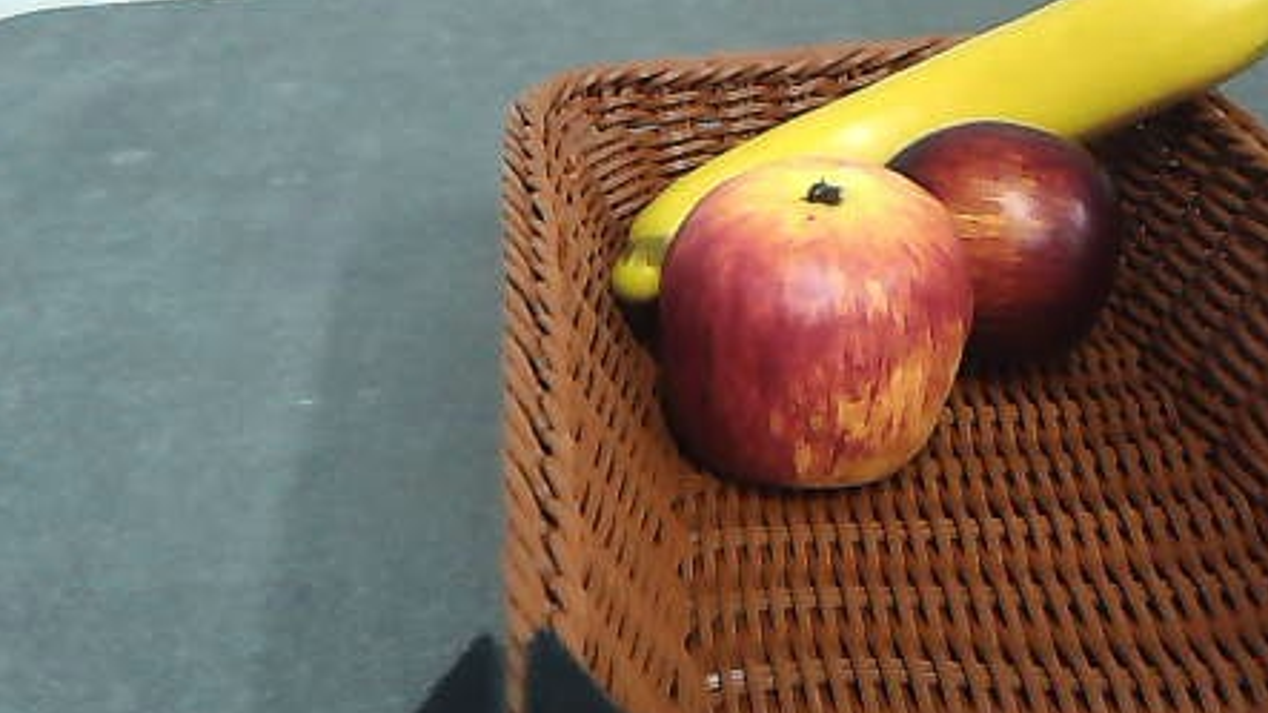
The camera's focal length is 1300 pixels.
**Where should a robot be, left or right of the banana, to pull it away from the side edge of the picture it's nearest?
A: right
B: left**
B

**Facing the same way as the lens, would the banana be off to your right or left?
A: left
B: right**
B

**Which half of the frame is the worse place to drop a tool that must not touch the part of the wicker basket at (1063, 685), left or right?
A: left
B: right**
B

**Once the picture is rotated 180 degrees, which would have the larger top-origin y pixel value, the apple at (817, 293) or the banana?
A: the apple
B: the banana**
B

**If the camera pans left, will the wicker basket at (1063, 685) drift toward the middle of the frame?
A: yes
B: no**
B

